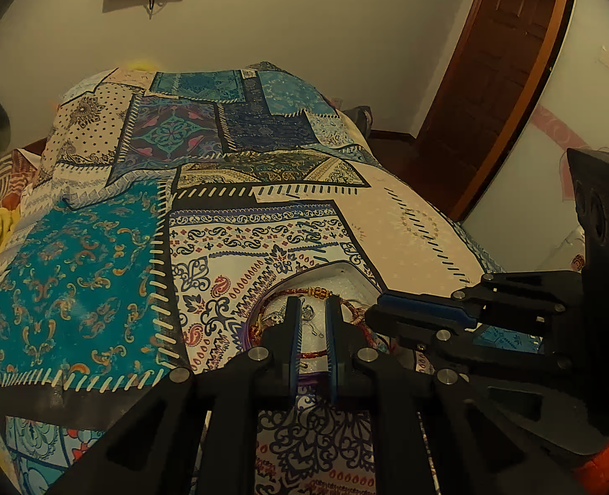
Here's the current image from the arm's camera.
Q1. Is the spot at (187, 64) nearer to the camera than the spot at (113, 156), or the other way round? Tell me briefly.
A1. The spot at (113, 156) is closer.

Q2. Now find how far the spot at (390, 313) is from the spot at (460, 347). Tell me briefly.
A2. approx 4.7 centimetres

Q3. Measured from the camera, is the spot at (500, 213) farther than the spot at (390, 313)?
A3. Yes

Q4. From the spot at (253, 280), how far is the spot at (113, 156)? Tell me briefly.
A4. My estimate is 38.0 centimetres.

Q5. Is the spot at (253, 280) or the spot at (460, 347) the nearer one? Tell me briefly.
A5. The spot at (460, 347), by the look of it.

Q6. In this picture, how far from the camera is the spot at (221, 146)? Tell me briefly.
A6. Around 40.1 centimetres.

